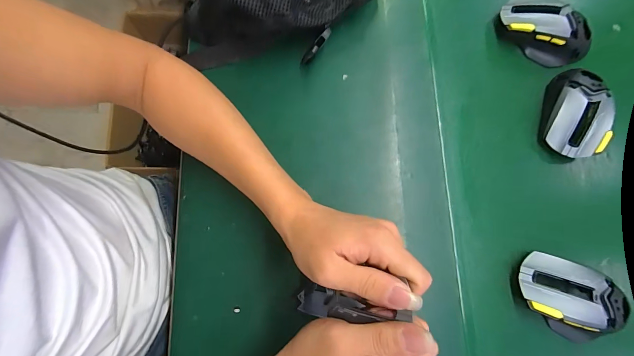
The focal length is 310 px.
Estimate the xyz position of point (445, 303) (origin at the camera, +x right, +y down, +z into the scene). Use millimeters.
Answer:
(134, 130, 322)

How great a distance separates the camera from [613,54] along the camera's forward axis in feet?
2.697

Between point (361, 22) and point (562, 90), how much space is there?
25.1 cm

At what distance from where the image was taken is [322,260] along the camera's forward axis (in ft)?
0.723

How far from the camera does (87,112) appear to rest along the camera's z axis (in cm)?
99.1

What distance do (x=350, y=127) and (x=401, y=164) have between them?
7.4 cm

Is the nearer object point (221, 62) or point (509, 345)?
point (509, 345)

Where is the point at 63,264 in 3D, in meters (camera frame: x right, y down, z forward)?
(-0.242, 0.082, 0.295)

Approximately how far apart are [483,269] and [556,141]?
168mm

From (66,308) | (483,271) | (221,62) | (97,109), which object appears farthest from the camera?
(97,109)

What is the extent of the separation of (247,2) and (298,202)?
221 millimetres

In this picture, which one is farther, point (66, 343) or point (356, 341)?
point (66, 343)

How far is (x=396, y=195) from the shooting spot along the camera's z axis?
13.63 inches

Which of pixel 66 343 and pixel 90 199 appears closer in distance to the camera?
pixel 66 343

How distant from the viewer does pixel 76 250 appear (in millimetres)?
309

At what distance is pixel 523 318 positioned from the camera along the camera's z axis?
0.325 m

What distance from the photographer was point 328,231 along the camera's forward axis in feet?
0.758

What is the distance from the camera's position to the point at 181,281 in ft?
1.111

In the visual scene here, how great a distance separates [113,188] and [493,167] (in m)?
0.469

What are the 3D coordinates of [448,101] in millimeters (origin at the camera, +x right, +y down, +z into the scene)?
(161, -94, 379)

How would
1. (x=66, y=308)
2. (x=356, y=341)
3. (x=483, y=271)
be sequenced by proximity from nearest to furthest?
(x=356, y=341) → (x=66, y=308) → (x=483, y=271)

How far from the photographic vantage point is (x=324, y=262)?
0.721 ft

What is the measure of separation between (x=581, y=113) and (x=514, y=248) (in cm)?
17.0
